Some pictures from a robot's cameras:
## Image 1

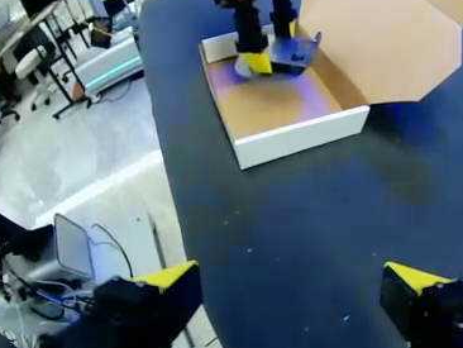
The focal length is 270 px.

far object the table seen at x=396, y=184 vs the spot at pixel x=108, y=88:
the spot at pixel x=108, y=88
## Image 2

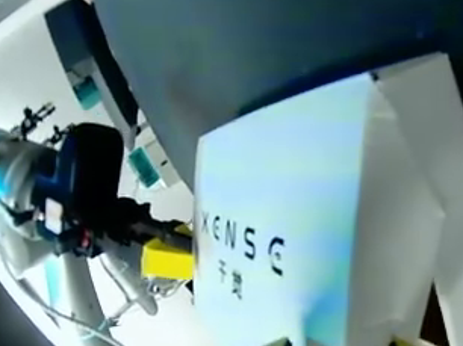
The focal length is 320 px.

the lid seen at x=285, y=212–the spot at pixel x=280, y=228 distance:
0.7 cm
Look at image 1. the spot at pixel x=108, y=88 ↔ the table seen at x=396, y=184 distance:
192.1 cm
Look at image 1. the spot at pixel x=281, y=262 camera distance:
22.0 cm
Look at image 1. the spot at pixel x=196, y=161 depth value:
29.1 cm
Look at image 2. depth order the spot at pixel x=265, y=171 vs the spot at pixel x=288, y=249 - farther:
the spot at pixel x=265, y=171
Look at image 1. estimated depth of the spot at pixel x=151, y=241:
97.3 cm
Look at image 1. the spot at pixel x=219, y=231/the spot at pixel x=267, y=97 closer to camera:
the spot at pixel x=219, y=231
